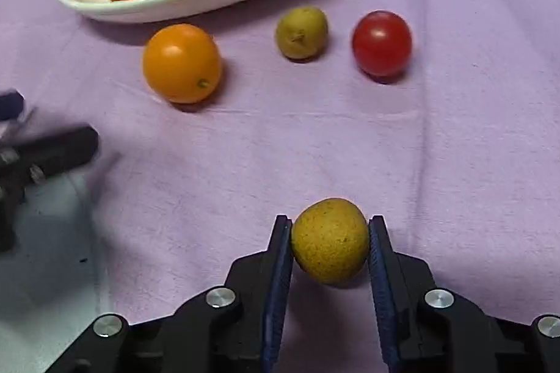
1. Which would turn out longer in real life, the orange at (182, 63) or the small greenish-brown fruit at (301, 32)?
the orange
2. Which horizontal direction does the purple cloth at (543, 113) take toward the red tomato at (382, 44) in this image, right or left?
left
3. In image coordinates, is the small greenish-brown fruit at (301, 32) located right or left of the purple cloth at (543, 113)?
left
